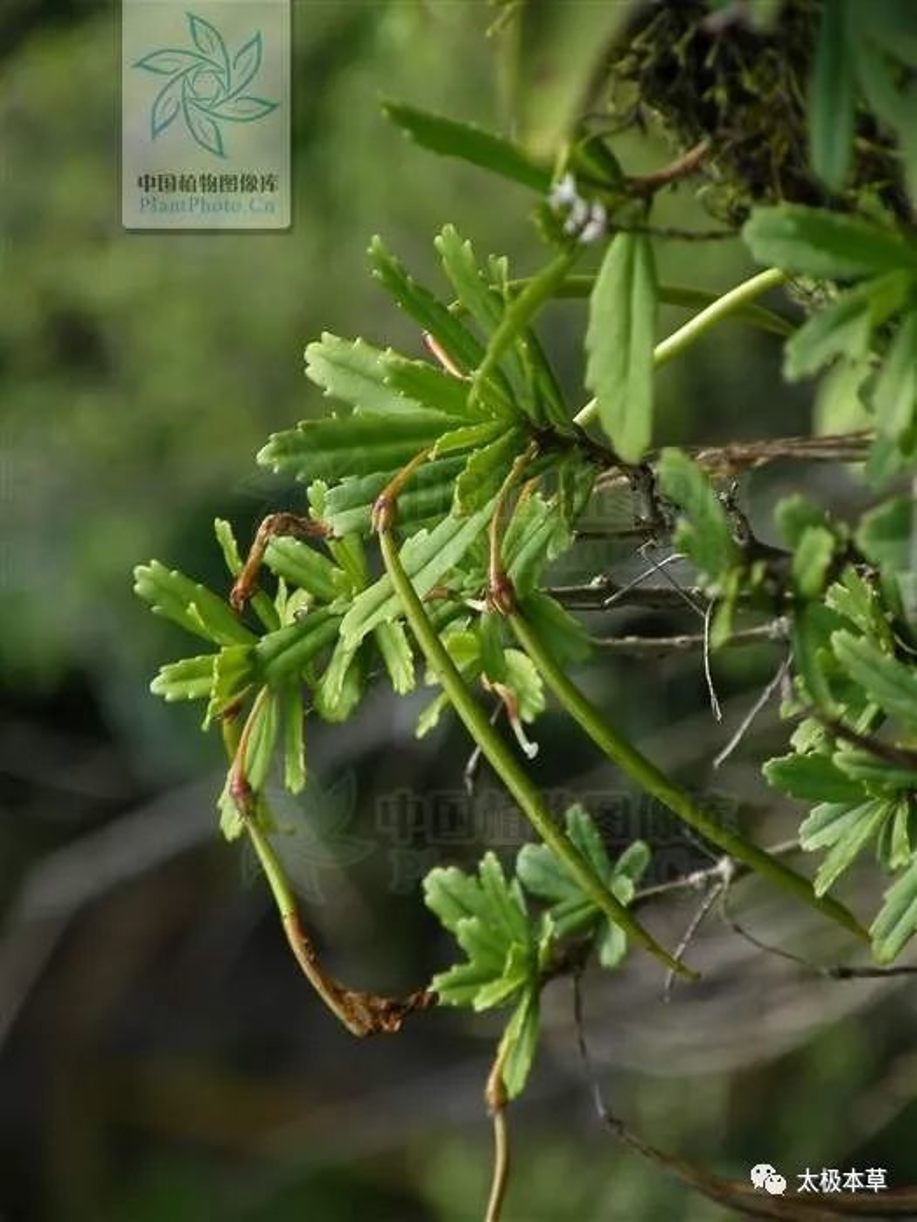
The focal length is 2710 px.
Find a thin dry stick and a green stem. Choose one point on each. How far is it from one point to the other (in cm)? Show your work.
Thin dry stick: at (720, 1186), depth ≈ 42.2 cm
Green stem: at (509, 762), depth ≈ 38.4 cm
Difference in the image plane ≈ 7.6 cm
Depth difference = 42.2 − 38.4 = 3.8 cm
Distance = √(difference in the image plane² + depth difference²) = √(7.6² + 3.8²) = 8.5 cm
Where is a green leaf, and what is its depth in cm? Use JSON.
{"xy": [624, 344], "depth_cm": 35.3}
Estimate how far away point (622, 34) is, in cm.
36.6
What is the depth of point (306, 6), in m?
0.596
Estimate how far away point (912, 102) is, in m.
0.338
